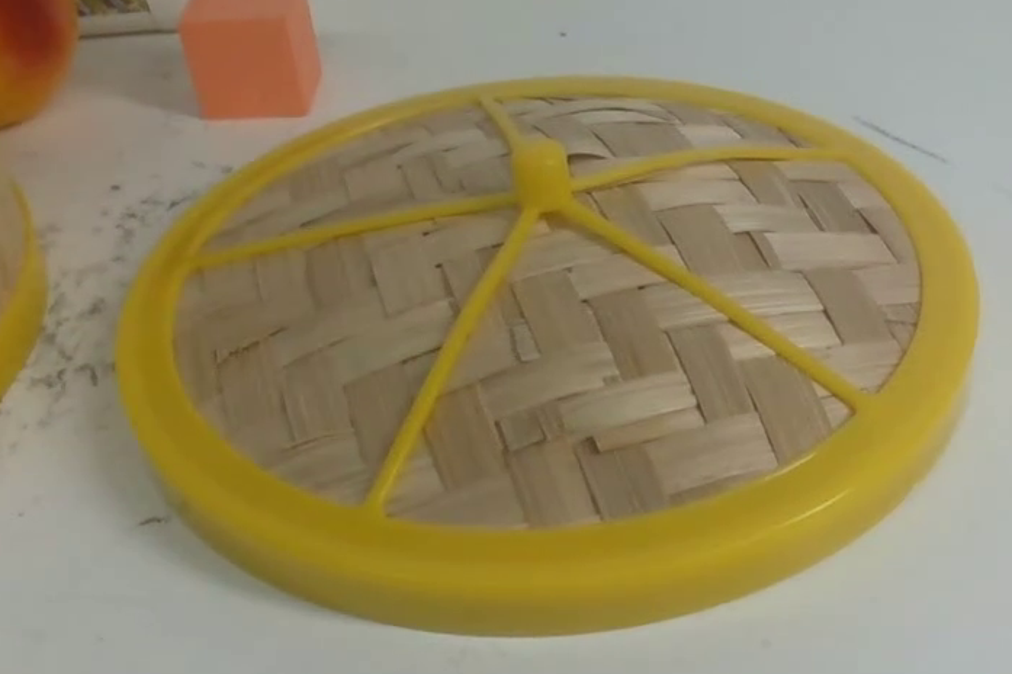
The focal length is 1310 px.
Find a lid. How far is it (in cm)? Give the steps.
Location: (548, 337)
Edges: (126, 395), (975, 317)
Apparent size = √((975 - 126)² + (395 - 317)²) = 853 px
Physical size ≈ 21.2 cm
Depth = focal length × physical size / apparent size = 1310 × 21.2 / 853 = 32.6 cm
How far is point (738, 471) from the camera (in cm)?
29.1
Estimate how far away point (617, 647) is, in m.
0.281
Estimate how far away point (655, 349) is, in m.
0.315
